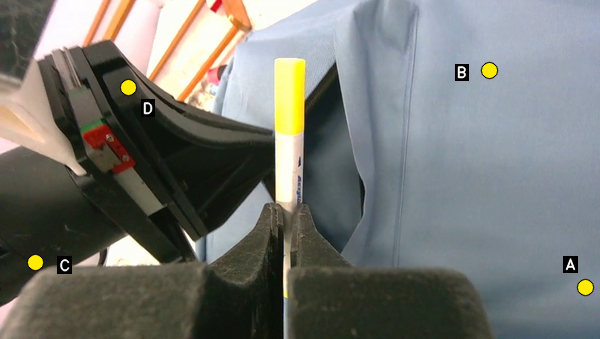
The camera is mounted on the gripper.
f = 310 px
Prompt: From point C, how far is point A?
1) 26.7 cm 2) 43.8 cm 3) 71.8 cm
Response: 1

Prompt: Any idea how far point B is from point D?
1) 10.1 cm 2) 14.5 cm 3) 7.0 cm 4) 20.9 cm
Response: 4

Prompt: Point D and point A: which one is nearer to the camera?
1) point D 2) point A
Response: 1

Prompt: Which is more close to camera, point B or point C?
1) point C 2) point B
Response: 1

